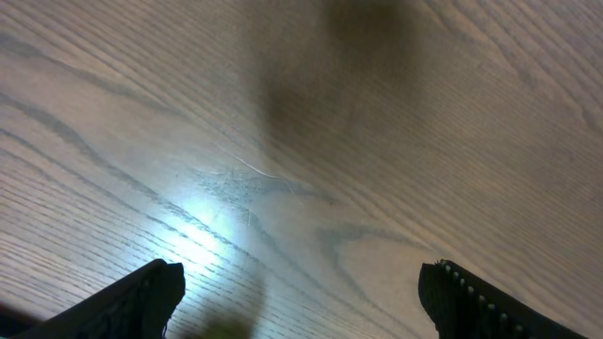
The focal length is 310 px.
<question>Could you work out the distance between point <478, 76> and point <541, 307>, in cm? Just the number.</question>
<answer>24.3</answer>
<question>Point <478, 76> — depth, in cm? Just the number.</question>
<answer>28.1</answer>
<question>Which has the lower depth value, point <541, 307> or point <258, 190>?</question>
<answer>point <258, 190></answer>
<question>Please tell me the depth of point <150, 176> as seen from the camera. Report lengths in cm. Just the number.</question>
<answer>24.9</answer>
